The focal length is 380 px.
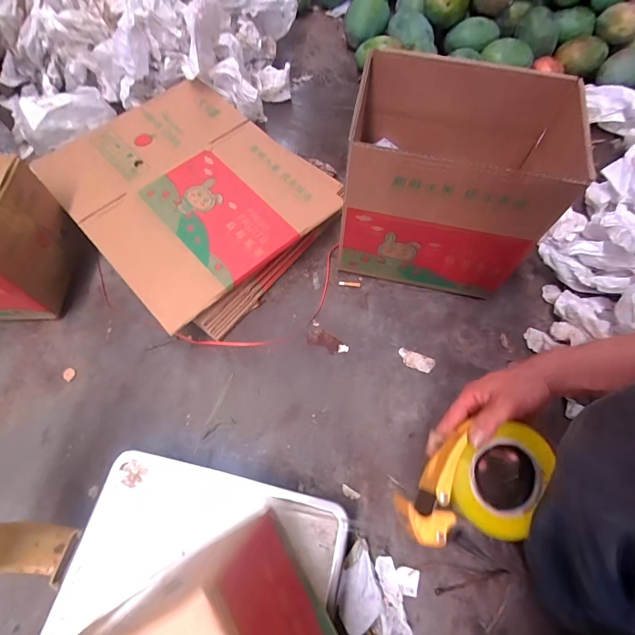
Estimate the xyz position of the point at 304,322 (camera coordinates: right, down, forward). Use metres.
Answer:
(-0.025, 0.009, 0.729)

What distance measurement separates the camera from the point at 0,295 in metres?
0.641

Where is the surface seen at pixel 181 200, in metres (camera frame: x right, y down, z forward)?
(-0.264, -0.227, 0.733)

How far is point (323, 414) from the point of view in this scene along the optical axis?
0.656m

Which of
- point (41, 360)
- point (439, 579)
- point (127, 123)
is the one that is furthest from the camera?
point (127, 123)

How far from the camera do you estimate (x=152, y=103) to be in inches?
32.63

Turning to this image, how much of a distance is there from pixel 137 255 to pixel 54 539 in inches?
17.57

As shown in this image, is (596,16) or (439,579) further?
(596,16)

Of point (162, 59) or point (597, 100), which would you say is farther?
point (597, 100)

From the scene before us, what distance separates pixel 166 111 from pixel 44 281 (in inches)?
17.47

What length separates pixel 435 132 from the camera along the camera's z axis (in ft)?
2.292

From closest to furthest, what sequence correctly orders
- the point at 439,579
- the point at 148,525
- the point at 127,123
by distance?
the point at 148,525
the point at 439,579
the point at 127,123

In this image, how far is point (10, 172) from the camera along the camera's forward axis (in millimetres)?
607

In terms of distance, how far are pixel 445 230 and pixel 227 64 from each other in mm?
658

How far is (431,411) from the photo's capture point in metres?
0.660

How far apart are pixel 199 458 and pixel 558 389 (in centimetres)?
53.0

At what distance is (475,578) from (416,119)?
74.0 centimetres

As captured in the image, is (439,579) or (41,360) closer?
(439,579)

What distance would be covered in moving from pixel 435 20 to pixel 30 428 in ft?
4.351

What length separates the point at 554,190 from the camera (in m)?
0.494

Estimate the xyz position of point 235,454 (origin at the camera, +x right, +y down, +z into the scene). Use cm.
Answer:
(-13.4, 22.5, 61.9)

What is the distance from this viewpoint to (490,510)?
0.423m

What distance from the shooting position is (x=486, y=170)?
482 mm
